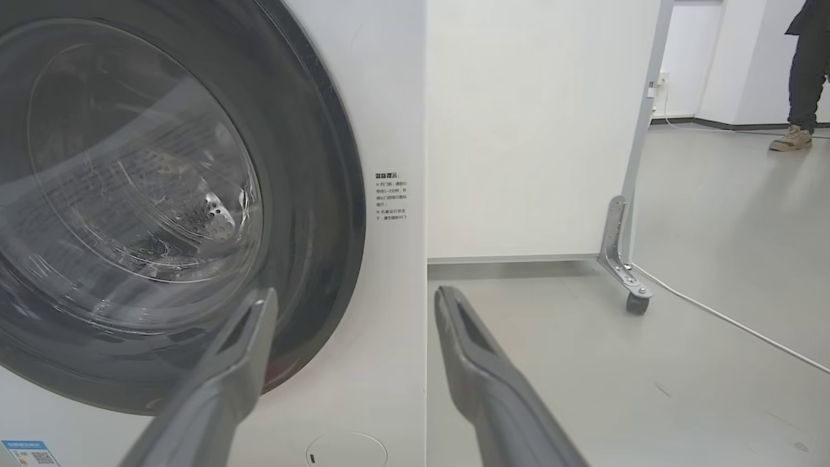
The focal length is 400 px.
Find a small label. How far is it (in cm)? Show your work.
Pixel: (389, 195)
Edges: (390, 171), (390, 221)
Size in the image = 221 - 171 = 50 px
True size ≈ 4.8 cm
Distance = focal length · true size / size in the image = 400 · 4.8 / 50 = 38.4 cm
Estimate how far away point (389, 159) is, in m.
0.377
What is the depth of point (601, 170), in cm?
96.6
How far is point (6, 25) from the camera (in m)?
0.314
